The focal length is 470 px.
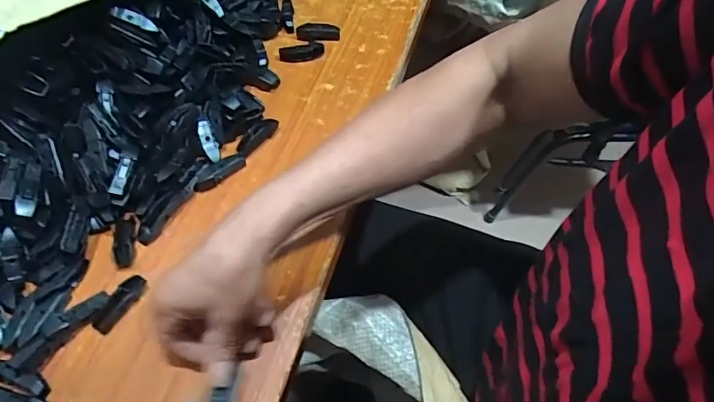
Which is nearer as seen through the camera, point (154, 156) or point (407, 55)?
point (154, 156)

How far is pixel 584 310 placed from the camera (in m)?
0.257

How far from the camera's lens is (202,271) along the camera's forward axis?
320 millimetres

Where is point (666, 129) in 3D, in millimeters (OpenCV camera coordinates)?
(155, -36, 241)

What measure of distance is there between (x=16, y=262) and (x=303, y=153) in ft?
0.897

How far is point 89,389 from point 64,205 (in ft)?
0.538

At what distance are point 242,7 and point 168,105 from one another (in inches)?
6.97

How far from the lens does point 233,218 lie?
331mm

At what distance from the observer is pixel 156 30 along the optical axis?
481 millimetres

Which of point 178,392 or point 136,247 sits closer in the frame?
point 178,392

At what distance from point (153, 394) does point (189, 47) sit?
0.353 meters

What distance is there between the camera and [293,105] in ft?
1.716

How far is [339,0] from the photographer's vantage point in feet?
2.027

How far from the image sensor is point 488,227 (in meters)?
1.108

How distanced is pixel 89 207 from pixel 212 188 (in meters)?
0.109

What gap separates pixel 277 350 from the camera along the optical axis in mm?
381

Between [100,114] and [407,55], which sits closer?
[100,114]

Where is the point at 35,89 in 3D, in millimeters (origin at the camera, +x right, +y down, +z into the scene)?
(-288, -100, 416)

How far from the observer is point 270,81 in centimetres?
52.7

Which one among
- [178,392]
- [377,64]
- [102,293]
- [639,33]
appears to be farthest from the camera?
[377,64]

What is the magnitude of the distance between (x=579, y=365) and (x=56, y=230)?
0.415 m

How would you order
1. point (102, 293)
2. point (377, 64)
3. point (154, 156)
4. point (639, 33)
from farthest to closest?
point (377, 64) → point (154, 156) → point (102, 293) → point (639, 33)

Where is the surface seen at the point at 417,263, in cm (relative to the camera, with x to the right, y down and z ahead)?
(6.9, 7.2, 54.6)
